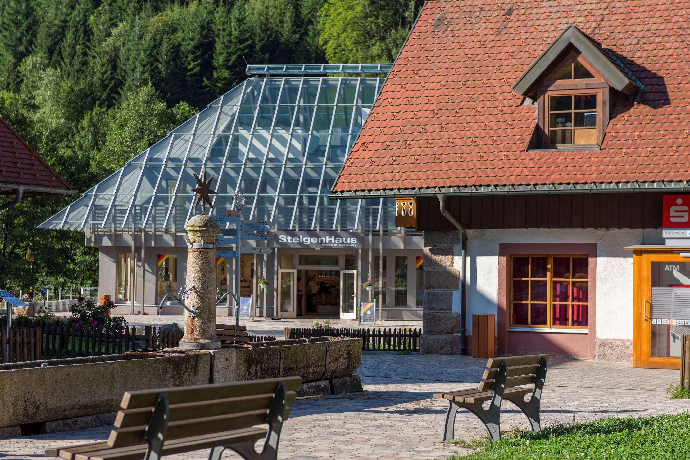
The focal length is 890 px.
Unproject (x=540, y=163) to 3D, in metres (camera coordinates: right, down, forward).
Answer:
(3.49, -1.19, 15.95)

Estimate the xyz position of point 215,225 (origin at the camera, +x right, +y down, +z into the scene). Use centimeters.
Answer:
(-143, -5, 983)

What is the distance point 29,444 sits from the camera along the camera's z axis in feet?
24.7

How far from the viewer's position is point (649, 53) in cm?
1648

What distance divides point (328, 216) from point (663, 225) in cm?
1955

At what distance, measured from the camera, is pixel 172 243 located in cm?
3509

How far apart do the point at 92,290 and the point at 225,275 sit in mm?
15449

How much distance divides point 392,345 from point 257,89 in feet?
68.5

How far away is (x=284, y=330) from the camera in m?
24.2

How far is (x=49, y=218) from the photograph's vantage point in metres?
36.8

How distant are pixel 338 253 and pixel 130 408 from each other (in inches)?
1154

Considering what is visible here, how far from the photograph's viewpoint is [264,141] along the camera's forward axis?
36.7m

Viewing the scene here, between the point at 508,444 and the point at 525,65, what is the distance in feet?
36.3

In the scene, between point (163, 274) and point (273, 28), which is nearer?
point (163, 274)

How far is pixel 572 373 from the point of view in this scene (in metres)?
14.3

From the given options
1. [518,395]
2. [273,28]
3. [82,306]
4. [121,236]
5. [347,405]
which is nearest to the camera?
[518,395]

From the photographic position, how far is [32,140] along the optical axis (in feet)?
139

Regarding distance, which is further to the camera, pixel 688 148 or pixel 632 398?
pixel 688 148

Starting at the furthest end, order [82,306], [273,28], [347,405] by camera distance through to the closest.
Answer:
[273,28], [82,306], [347,405]

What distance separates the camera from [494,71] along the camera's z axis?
17.5 meters

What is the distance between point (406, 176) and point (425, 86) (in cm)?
234

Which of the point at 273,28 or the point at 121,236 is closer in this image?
the point at 121,236

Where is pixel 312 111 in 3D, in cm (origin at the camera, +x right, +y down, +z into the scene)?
(-135, -499, 3741)
